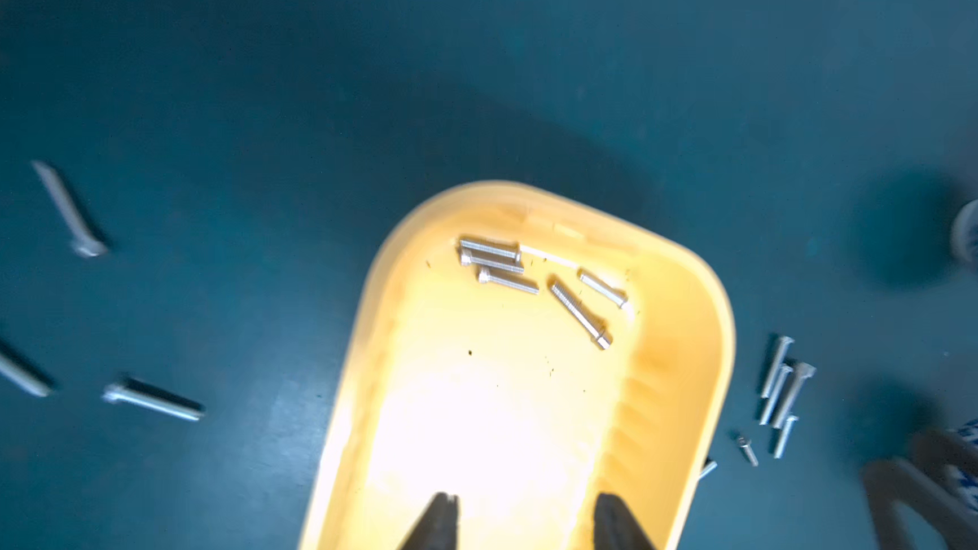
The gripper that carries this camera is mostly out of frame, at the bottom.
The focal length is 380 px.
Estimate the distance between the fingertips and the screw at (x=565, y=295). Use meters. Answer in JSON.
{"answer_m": 0.130}
